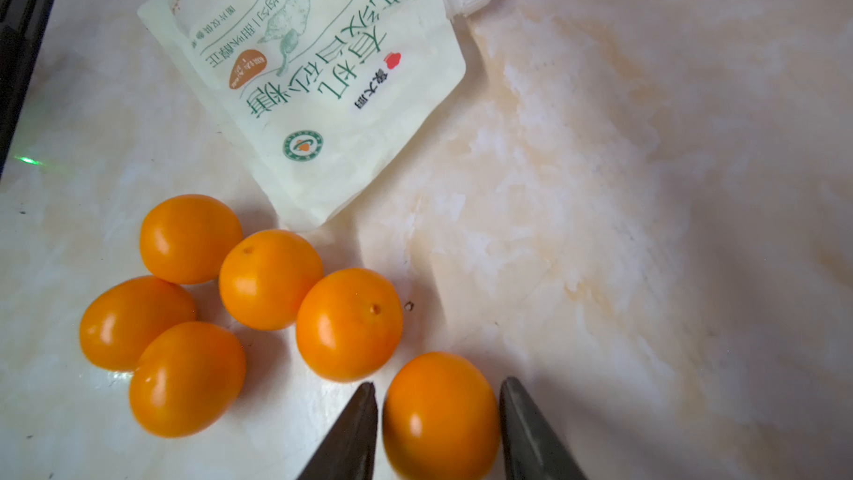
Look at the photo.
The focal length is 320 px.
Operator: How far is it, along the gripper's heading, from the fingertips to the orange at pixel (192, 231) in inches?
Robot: Estimated 1.7 inches.
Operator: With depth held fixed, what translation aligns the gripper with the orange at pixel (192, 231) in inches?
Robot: 3.5 inches left and 1.2 inches up to line up with the orange at pixel (192, 231).
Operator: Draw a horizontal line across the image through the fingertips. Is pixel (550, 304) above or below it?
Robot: Pixel (550, 304) appears above the fingertips in the image.
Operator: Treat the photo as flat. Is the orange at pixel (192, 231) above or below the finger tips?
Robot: In the photo, the orange at pixel (192, 231) is above the finger tips.
